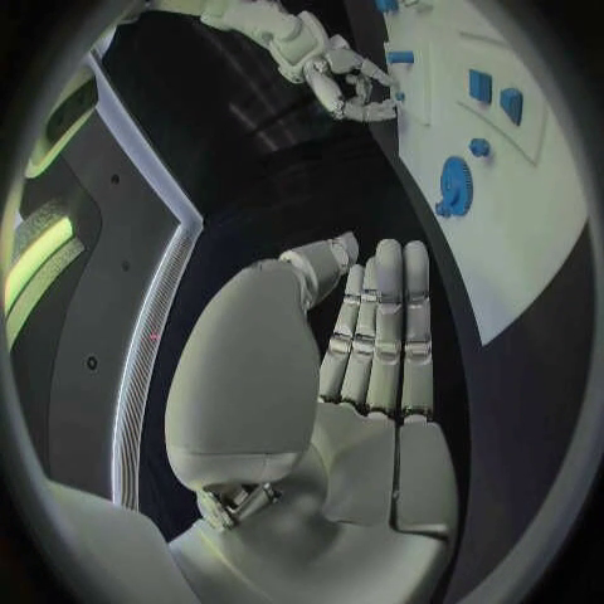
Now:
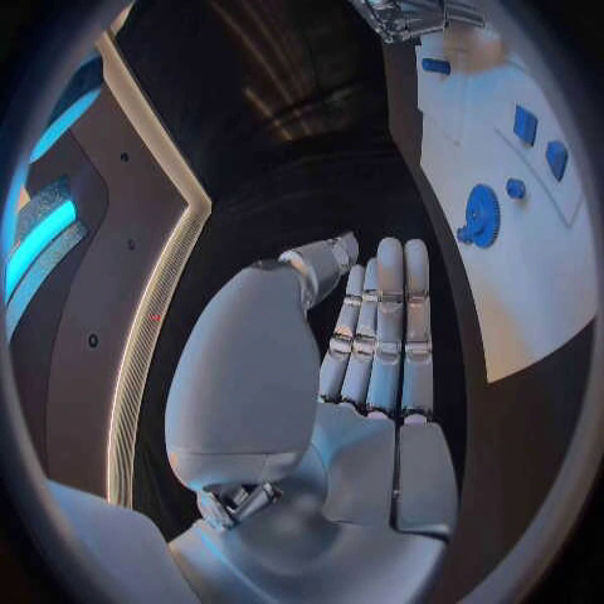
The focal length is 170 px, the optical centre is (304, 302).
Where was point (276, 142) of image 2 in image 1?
[262, 154]
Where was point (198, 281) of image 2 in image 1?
[193, 296]
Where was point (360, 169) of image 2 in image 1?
[345, 171]
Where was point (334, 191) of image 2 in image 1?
[321, 195]
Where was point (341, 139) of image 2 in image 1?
[325, 144]
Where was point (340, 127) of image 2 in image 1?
[324, 133]
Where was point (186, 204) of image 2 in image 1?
[178, 222]
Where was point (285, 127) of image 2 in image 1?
[270, 138]
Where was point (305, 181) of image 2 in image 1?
[292, 189]
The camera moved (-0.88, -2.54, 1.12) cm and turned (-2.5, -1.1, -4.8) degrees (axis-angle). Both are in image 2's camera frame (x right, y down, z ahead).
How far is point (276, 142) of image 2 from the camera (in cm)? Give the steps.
Same point in image 1: (262, 154)
Lens distortion: too large to triangulate
Estimated depth ≈ 120.8 cm
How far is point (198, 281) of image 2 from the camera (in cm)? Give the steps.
Same point in image 1: (193, 296)
Lens distortion: too large to triangulate
Estimated depth ≈ 106.0 cm
